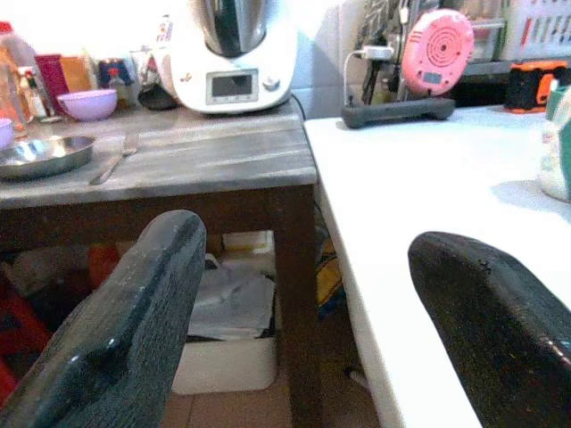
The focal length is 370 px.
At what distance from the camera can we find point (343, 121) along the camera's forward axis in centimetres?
72.5

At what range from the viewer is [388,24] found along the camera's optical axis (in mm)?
833

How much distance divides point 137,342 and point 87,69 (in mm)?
1137

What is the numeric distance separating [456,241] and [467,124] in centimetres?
61.7

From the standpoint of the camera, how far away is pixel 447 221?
0.309 metres

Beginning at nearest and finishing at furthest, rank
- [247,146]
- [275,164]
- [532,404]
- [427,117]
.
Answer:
[532,404] < [275,164] < [247,146] < [427,117]

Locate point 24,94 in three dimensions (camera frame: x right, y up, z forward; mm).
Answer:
(-712, 321, 962)

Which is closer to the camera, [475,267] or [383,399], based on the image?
[475,267]

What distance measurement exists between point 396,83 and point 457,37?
0.444ft

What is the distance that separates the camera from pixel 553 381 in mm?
56

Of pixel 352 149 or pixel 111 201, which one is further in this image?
pixel 352 149

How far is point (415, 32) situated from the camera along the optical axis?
0.666 m

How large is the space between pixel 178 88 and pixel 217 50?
0.414 ft

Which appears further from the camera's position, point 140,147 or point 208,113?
point 208,113

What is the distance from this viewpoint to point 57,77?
95.9 cm

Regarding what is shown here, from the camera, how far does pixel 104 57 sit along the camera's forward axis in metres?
0.993

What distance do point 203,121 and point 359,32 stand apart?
1.493 feet

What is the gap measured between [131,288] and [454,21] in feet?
2.512

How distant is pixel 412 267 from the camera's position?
105mm

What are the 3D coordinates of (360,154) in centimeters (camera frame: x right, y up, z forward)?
(10.0, 8.2, 50.7)

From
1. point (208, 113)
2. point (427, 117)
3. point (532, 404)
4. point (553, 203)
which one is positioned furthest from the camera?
point (208, 113)

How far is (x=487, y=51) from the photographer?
738mm

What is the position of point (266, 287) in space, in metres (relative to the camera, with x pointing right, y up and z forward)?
(-0.061, -0.197, 0.957)
